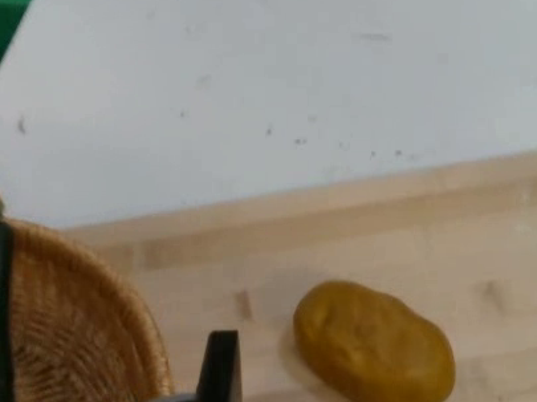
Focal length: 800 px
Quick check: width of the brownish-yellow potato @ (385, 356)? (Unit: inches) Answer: Width-wise, the brownish-yellow potato @ (385, 356) comes in at 2.3 in.
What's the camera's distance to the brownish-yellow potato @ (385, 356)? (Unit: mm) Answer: The estimated depth of the brownish-yellow potato @ (385, 356) from the camera is 419 mm.
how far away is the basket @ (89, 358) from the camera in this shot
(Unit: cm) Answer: Relative to the camera, the basket @ (89, 358) sits at a depth of 47.2 cm.
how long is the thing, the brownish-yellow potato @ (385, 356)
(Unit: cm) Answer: The longest side of the brownish-yellow potato @ (385, 356) is approximately 9.2 cm.
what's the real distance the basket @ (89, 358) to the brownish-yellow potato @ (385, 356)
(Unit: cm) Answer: The distance separating the basket @ (89, 358) and the brownish-yellow potato @ (385, 356) is roughly 17.4 cm.
